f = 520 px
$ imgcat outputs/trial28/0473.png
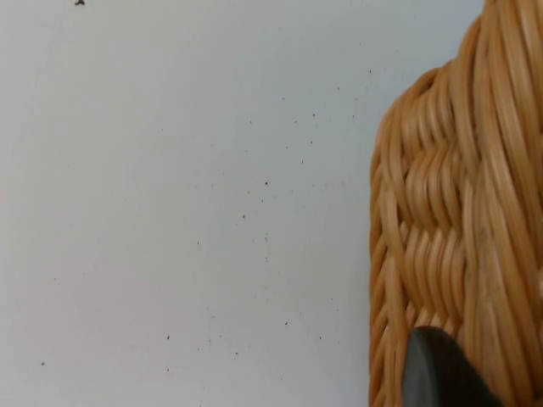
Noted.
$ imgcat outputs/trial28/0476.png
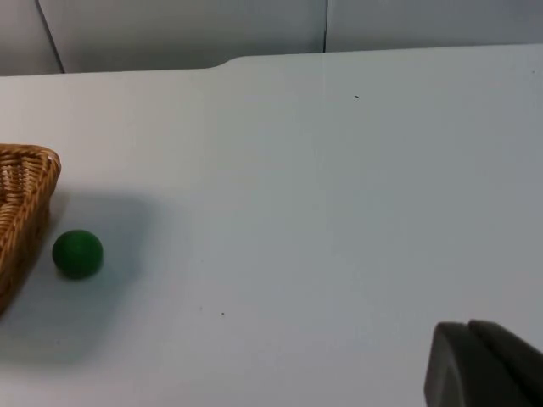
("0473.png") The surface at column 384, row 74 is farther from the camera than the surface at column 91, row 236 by 89 millimetres.
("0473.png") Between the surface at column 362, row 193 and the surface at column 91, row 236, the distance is 150 millimetres.
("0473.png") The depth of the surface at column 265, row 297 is 266 millimetres.
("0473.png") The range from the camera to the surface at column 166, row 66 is 253 millimetres.
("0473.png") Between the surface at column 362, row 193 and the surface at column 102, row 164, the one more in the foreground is the surface at column 102, row 164.
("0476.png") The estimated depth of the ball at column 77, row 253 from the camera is 472 millimetres.
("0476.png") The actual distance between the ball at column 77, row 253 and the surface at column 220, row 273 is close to 130 millimetres.
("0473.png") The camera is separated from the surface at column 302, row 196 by 279 millimetres.
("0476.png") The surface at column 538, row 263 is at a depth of 488 millimetres.
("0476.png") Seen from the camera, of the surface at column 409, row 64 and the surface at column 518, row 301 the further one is the surface at column 409, row 64.
